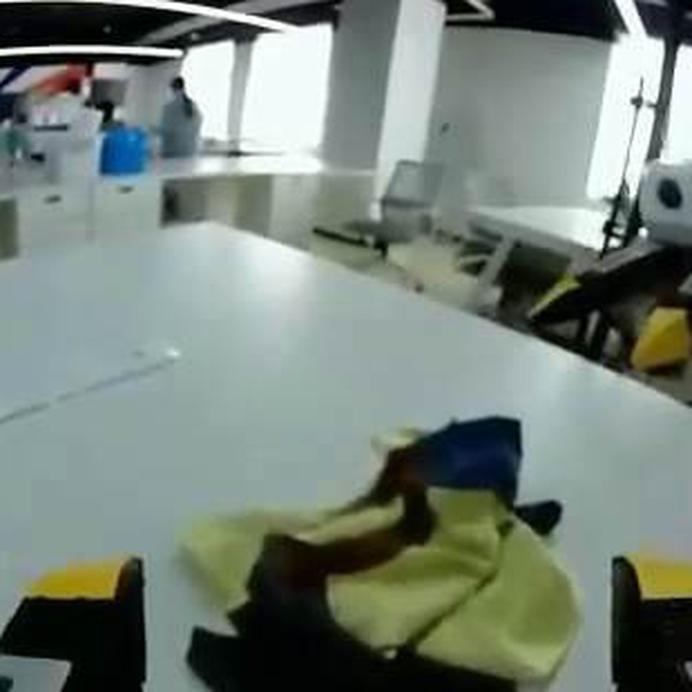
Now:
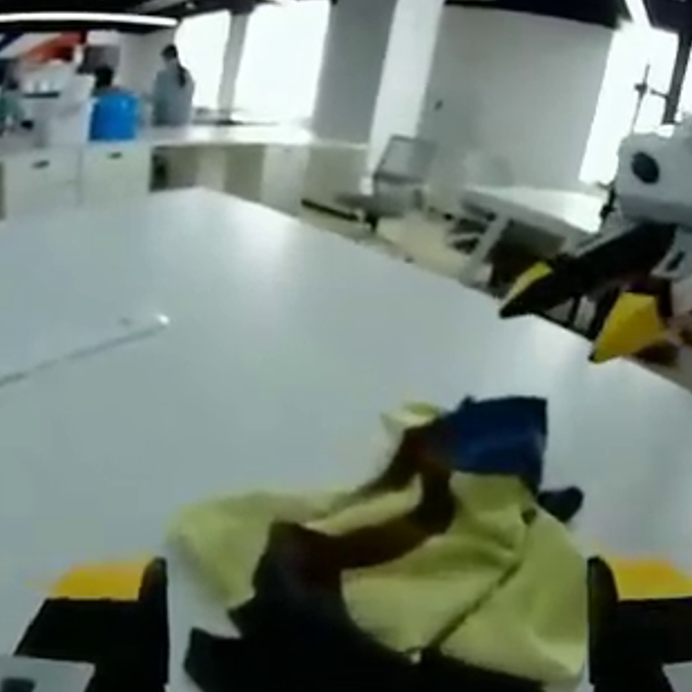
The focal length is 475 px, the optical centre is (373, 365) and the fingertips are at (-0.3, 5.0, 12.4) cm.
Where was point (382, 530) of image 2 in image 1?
[363, 541]
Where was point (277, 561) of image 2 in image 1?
[267, 568]
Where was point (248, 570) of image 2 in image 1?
[243, 577]
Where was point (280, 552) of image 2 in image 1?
[270, 561]
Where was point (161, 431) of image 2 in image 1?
[172, 457]
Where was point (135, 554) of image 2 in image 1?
[119, 557]
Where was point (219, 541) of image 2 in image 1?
[219, 552]
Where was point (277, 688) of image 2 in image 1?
[268, 680]
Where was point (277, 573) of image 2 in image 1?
[267, 579]
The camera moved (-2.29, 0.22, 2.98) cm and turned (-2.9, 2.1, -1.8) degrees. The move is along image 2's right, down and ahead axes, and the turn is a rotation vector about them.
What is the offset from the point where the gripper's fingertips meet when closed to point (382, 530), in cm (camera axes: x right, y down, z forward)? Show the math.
In image 1: (363, 541)
Lens distortion: small
With the camera's turn undone = (363, 541) rotated by (2.9, -2.1, 1.8) degrees = (341, 514)
Shift in x = 341 - 382 = -41 px
Pixels from centre = 341 - 373 = -32 px
Depth = (focal length * move right - pixels from centre * move ahead) / shift = (475 * (-2.29) - (-32) * 2.98) / (-41) = (-1087.75 - (-95.36)) / (-41) = -992.39 / (-41) = 24.2 cm
Right of the camera: about 0.5 cm
Down from the camera: about 8.8 cm
Offset = (right, down, depth) - fingertips = (0.5, 8.8, 24.2) - (-0.3, 5.0, 12.4) = (0.8, 3.8, 11.8) cm
Would closing now pinch that exact spot? no
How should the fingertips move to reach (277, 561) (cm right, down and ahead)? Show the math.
In image 1: (267, 568)
Lens distortion: too large to triangulate
Depth: about 21.1 cm
Right of the camera: about -4.6 cm
Down from the camera: about 9.4 cm
Offset = (right, down, depth) - fingertips = (-4.6, 9.4, 21.1) - (-0.3, 5.0, 12.4) = (-4.3, 4.4, 8.7) cm
Would closing now pinch that exact spot? no
